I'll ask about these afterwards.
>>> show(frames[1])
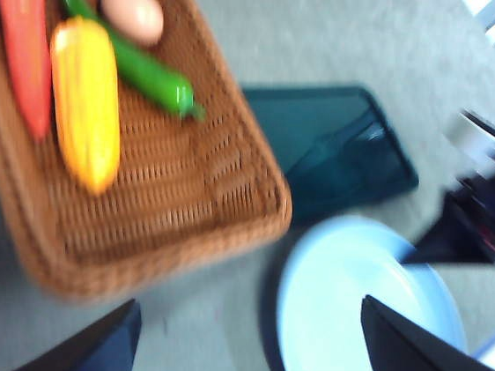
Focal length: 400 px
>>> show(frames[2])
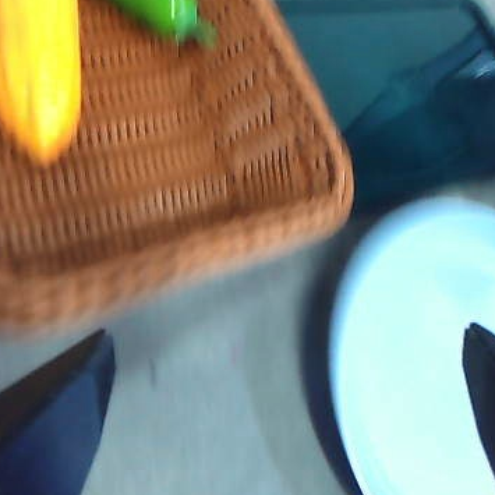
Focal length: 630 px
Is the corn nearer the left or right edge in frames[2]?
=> left
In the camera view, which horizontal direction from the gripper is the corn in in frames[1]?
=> left
